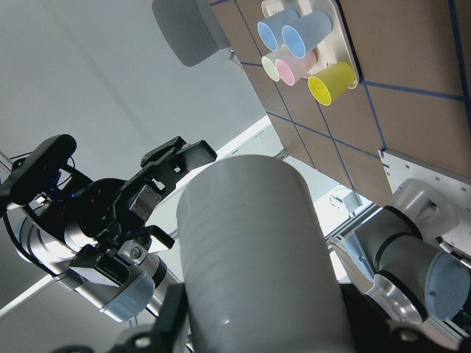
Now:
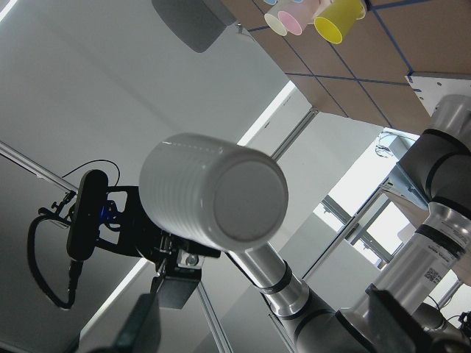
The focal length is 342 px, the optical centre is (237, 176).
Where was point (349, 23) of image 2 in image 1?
[340, 90]
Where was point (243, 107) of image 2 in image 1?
[216, 129]
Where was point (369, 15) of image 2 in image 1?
[360, 88]
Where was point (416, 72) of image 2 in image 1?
[389, 150]
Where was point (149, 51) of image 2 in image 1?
[137, 51]
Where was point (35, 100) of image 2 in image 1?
[2, 68]
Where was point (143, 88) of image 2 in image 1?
[120, 85]
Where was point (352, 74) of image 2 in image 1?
[330, 133]
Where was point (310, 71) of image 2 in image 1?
[291, 118]
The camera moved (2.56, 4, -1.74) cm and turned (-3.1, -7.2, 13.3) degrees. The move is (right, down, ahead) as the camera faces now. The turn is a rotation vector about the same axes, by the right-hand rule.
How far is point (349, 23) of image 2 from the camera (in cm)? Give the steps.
In image 1: (340, 90)
Lens distortion: small
With the camera's turn undone = (340, 90) rotated by (3.1, 7.2, -13.3) degrees = (364, 38)
Parallax in x = 364 − 349 = 15 px
Pixels from centre = 364 − 237 = 127 px
Depth = (focal length × move right − pixels from centre × move ahead) ÷ parallax = (342 × 2.56 − 127 × (-1.74)) ÷ 15 = (875.52 − (-220.98)) ÷ 15 = 1096.5 ÷ 15 = 73.1 cm
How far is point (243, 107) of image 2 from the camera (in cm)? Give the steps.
In image 1: (216, 129)
Lens distortion: small
With the camera's turn undone = (216, 129) rotated by (3.1, 7.2, -13.3) degrees = (246, 111)
Parallax in y = 111 − 107 = 4 px, too small to triangulate
Depth ≈ 267.1 cm
